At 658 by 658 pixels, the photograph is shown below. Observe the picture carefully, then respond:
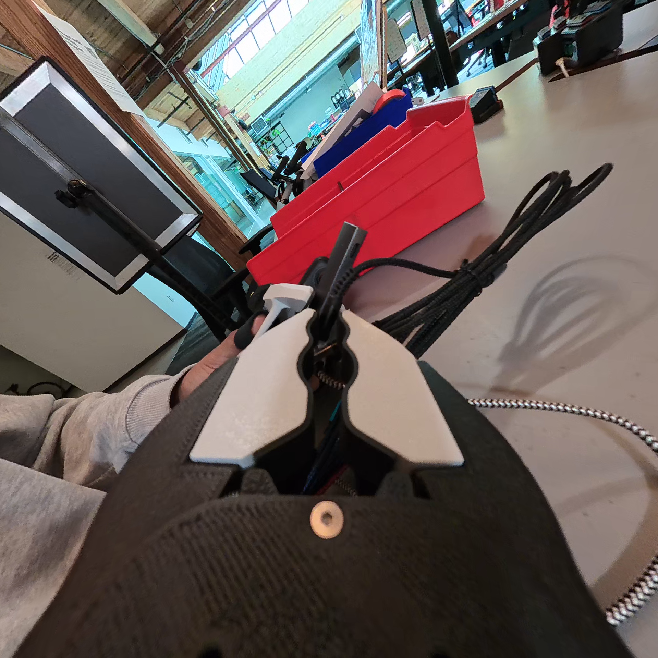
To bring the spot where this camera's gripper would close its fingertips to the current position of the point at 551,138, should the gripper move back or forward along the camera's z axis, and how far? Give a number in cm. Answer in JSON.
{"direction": "forward", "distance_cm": 18.1}

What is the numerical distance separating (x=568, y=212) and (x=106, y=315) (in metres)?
4.76

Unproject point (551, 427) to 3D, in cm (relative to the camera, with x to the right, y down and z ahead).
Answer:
(11.0, 4.9, 13.7)

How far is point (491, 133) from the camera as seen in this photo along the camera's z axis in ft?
1.46

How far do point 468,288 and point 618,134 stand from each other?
0.911 feet

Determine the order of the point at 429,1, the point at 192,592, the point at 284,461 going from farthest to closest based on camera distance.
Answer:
the point at 429,1, the point at 284,461, the point at 192,592

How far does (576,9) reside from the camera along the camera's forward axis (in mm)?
422

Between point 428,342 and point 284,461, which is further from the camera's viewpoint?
point 428,342

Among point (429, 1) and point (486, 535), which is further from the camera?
point (429, 1)

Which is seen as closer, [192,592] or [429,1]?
[192,592]

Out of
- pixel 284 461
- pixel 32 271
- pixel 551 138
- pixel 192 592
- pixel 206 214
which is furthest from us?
pixel 32 271

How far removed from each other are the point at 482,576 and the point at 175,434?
69mm

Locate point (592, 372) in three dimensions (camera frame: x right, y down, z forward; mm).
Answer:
(135, 22, 142)

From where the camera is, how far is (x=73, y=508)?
0.23 meters

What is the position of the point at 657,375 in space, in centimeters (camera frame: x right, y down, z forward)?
(15.1, 2.1, 12.7)

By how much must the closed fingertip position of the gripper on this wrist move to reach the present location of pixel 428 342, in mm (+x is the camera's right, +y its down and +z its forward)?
(55, 15, 7)

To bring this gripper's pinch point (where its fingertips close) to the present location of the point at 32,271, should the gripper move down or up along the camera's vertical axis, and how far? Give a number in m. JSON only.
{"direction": "up", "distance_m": 0.683}

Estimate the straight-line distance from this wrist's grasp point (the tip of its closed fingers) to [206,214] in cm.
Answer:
182.7

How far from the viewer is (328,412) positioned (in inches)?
8.74

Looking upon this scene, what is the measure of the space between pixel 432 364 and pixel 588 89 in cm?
45.0

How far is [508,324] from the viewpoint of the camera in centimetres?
19.0

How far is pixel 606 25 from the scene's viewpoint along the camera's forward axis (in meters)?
0.37

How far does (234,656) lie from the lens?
37 millimetres

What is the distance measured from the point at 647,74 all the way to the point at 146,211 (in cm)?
76.4

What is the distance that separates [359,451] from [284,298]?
11.6 cm

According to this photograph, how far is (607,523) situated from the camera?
0.11 metres

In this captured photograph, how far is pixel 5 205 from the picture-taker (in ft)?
1.61
